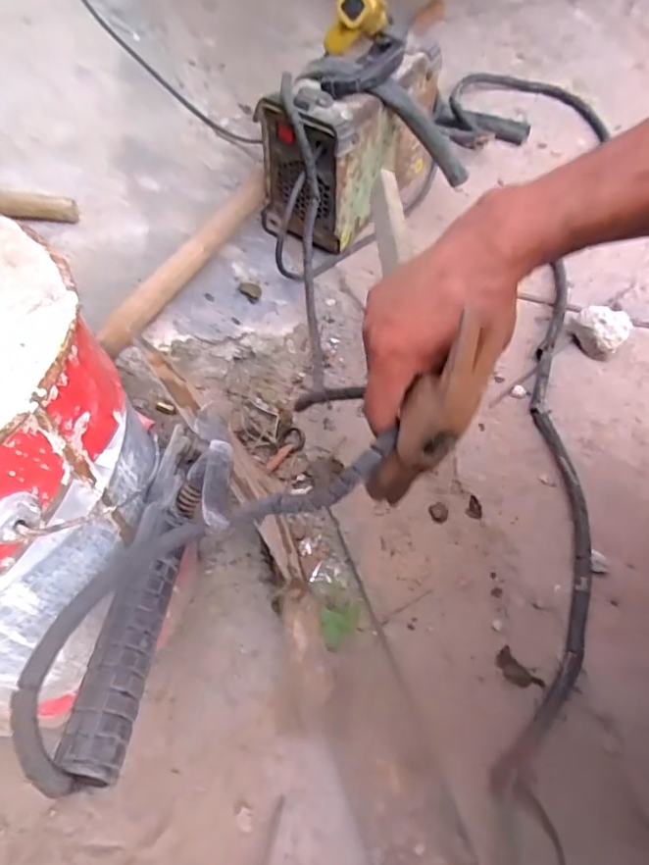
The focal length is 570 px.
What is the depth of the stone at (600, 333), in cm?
72.7
